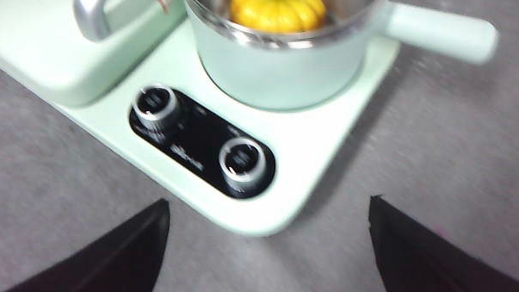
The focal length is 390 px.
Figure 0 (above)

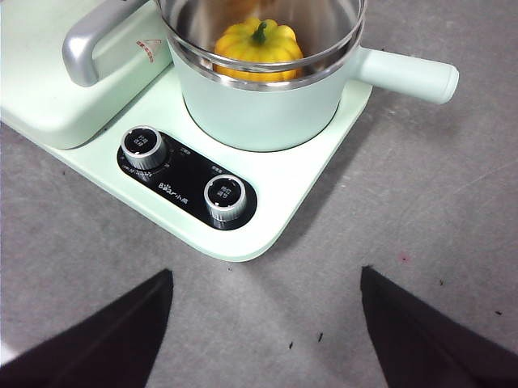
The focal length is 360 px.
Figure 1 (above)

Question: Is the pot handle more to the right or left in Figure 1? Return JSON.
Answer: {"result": "right"}

